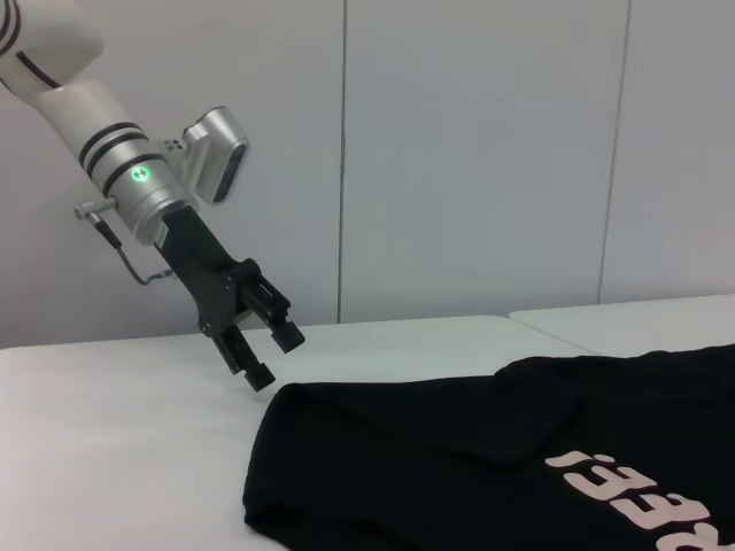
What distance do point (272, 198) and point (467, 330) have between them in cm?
29.0

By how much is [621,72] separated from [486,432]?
64.5cm

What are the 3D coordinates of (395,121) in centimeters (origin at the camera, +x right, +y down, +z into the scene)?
(2.7, -19.9, 88.6)

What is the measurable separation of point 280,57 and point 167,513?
0.579m

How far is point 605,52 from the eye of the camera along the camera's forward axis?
3.103 feet

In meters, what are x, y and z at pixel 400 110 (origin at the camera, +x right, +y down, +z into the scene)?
(0.032, -0.212, 0.885)

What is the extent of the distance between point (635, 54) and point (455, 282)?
0.397 meters

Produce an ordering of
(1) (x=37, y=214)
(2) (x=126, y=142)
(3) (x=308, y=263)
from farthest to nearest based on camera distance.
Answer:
(3) (x=308, y=263), (1) (x=37, y=214), (2) (x=126, y=142)

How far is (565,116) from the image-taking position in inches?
37.41

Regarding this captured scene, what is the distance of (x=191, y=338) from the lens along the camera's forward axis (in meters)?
0.773

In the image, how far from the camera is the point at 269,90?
2.737 ft

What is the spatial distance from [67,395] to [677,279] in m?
0.861

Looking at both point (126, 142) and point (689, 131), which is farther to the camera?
point (689, 131)

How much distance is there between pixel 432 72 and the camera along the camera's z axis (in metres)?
0.886

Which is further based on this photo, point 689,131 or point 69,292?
point 689,131

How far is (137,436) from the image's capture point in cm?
51.3

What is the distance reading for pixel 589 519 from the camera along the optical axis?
1.317ft

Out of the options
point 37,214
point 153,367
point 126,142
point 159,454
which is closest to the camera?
point 159,454

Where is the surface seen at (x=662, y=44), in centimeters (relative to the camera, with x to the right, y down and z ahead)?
(39.5, -32.1, 96.7)

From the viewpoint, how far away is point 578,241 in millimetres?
997

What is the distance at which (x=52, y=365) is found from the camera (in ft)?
2.169

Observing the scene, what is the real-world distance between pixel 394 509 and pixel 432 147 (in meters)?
0.592
